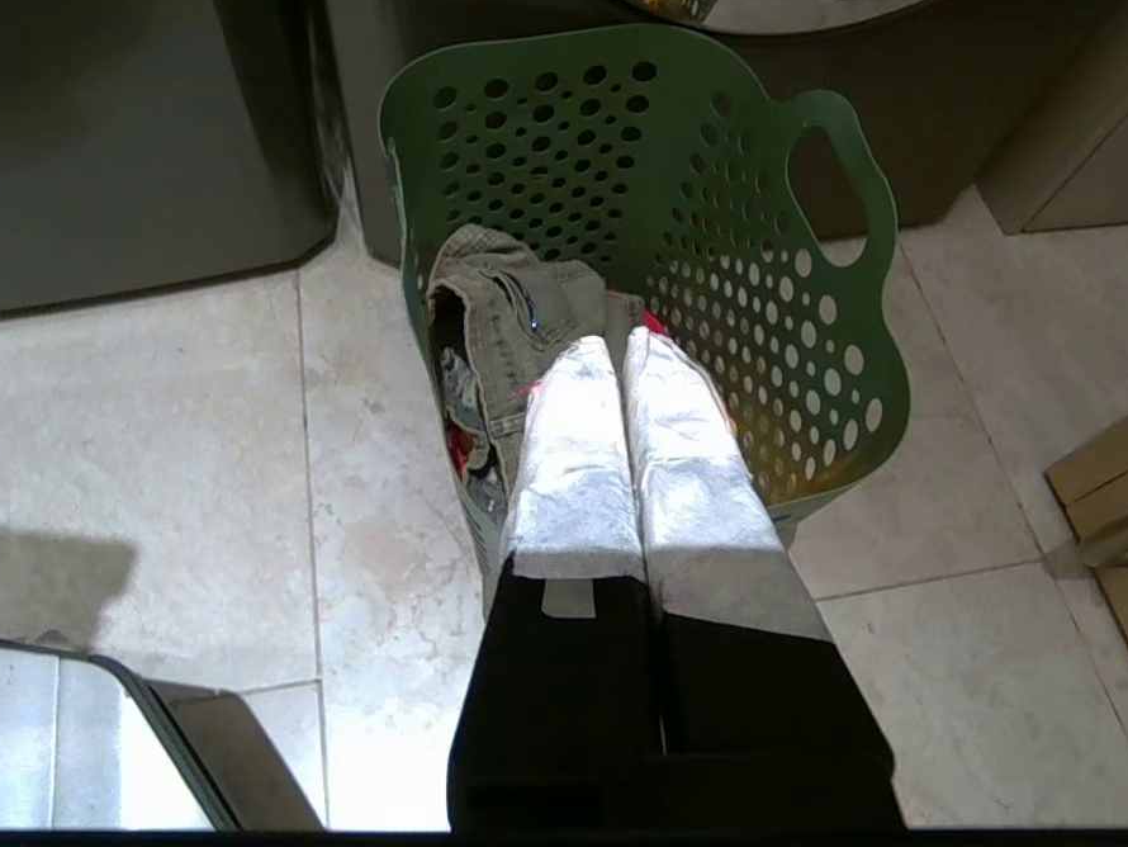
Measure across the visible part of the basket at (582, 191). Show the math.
Physical span: about 38.9 cm
Opposite edges: (386, 90), (900, 355)
Span in the image = sqrt((900 - 386)^2 + (355 - 90)^2) = 578 px
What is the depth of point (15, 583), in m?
0.695
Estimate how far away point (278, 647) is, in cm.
69.1
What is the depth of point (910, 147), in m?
0.816
